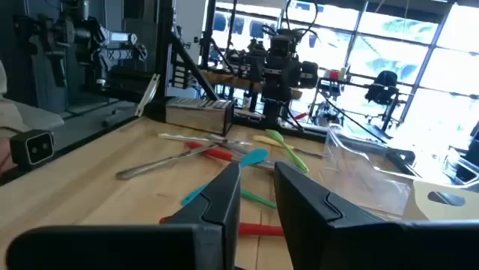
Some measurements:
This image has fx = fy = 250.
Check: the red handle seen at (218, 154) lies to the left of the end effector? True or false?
True

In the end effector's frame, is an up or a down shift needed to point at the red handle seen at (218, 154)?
down

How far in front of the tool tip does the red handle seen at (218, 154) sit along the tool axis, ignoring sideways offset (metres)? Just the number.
0.366

